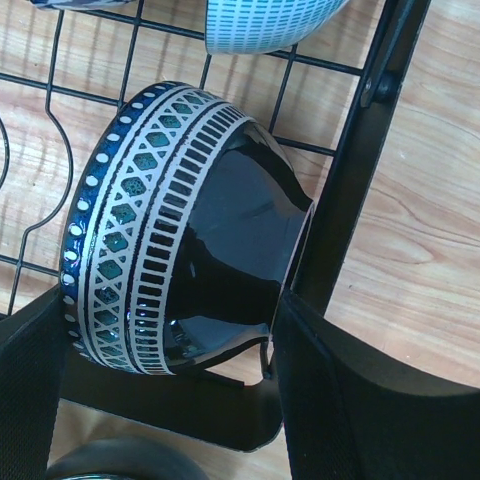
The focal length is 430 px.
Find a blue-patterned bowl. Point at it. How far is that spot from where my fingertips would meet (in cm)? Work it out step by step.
Where the fingertips would meet: pixel (173, 294), depth ≈ 14.9 cm
Blue-patterned bowl: pixel (193, 205), depth ≈ 11.0 cm
Ahead = object depth - fingertip depth = 11.0 - 14.9 = -3.9 cm
Right of the fingertips ≈ 0.7 cm
Down from the fingertips ≈ -2.8 cm
Straight-line distance = sqrt(ahead^2 + right^2 + down^2) = sqrt((-3.9)^2 + 0.7^2 + (-2.8)^2) = 4.9 cm
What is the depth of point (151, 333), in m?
0.12
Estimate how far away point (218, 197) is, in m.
0.11
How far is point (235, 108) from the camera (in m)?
0.13
